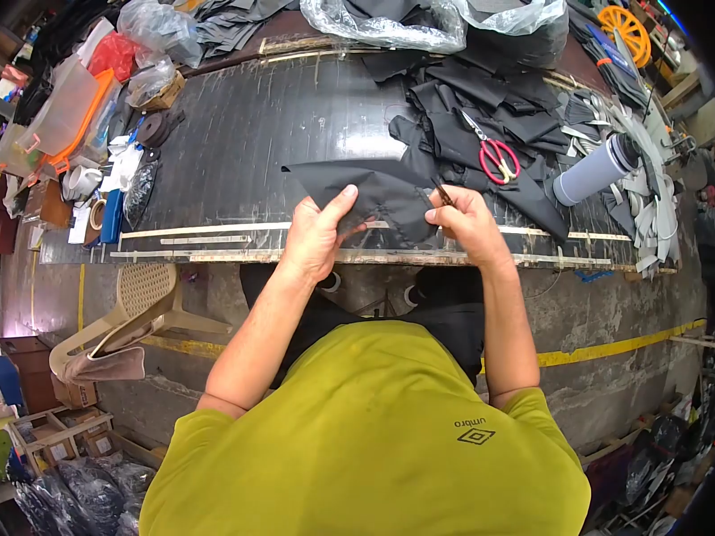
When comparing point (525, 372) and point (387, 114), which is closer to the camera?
point (525, 372)

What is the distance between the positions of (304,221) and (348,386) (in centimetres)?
19.8

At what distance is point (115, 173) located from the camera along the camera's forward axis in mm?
553

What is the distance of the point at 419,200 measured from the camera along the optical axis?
0.332 m

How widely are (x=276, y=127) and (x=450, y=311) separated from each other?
56.8 cm

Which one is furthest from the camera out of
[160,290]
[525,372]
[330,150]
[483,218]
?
[160,290]

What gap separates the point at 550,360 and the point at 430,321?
1.113 m

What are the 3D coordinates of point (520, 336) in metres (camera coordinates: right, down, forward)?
(0.238, 0.097, 0.338)

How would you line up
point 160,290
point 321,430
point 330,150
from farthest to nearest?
point 160,290 → point 330,150 → point 321,430

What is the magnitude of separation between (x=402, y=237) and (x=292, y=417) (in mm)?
245

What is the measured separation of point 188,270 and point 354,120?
4.250 feet

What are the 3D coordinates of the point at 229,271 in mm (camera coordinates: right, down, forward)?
(-682, 17, 1356)

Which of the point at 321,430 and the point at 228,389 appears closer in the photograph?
the point at 321,430

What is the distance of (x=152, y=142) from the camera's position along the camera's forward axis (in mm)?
537

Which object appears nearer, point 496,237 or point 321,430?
point 321,430

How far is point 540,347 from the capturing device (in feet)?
3.889

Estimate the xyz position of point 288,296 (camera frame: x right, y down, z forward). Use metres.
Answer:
(-0.085, 0.035, 0.330)

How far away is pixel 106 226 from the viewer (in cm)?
50.8

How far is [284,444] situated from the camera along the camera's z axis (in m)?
0.205

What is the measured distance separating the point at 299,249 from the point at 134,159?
70.1 centimetres

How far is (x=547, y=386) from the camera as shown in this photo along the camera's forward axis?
3.727ft

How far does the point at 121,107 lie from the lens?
20.52 inches

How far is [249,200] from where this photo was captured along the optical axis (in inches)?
20.93
